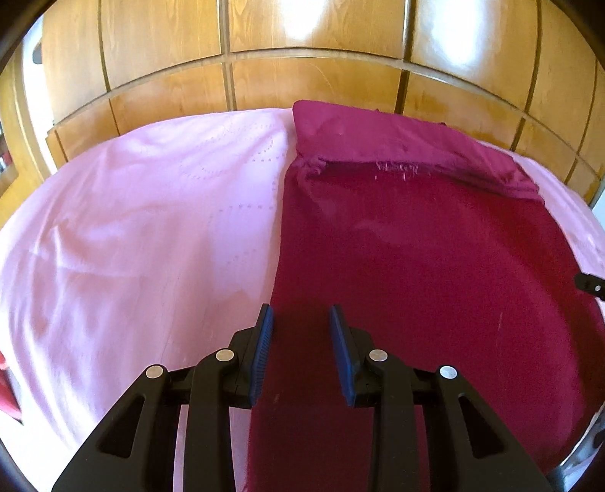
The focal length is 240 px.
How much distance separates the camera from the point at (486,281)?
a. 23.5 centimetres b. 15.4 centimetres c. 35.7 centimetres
b
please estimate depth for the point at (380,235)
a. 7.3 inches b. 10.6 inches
a
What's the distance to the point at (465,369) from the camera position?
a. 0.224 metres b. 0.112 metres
b
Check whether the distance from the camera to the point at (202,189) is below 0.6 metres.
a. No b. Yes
b
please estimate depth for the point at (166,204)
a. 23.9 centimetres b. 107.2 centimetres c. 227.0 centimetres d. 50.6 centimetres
a
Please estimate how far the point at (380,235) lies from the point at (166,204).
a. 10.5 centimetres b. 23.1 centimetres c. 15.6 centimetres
b
